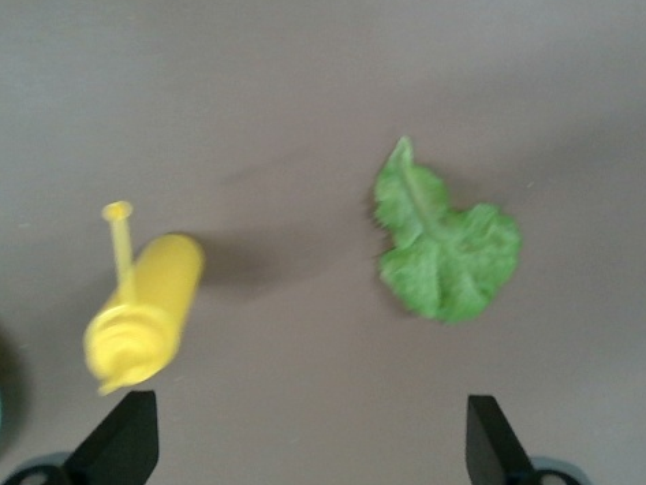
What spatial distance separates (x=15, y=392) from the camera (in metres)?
0.462

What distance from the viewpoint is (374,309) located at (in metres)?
0.473

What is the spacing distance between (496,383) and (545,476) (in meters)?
0.430

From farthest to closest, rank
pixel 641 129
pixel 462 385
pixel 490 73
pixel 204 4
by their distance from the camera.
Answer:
pixel 462 385
pixel 641 129
pixel 490 73
pixel 204 4

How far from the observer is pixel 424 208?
429mm

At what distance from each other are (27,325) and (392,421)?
0.331 meters

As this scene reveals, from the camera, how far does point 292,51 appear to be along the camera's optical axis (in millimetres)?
398

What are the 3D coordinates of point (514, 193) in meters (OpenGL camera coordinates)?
(0.167, 0.043, -0.452)

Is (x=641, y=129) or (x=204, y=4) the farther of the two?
(x=641, y=129)

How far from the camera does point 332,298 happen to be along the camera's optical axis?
46.5 centimetres

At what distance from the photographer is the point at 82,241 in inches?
16.87

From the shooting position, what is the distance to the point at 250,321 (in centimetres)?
46.4

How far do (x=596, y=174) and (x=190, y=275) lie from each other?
354 mm

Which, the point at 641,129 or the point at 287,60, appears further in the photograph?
the point at 641,129

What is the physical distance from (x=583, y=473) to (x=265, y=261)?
1.353 ft

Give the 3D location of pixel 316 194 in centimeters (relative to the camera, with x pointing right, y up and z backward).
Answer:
(-0.5, 4.0, -43.5)

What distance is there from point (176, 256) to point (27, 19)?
0.198 meters

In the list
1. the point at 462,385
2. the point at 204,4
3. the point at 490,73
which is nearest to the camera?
the point at 204,4

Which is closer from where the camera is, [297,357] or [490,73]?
[490,73]

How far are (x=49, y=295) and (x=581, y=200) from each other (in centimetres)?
45.9

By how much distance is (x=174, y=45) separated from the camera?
38.9 cm

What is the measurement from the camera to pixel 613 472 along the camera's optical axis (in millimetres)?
562

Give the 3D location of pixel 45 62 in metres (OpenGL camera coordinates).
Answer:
(-0.201, 0.131, -0.385)
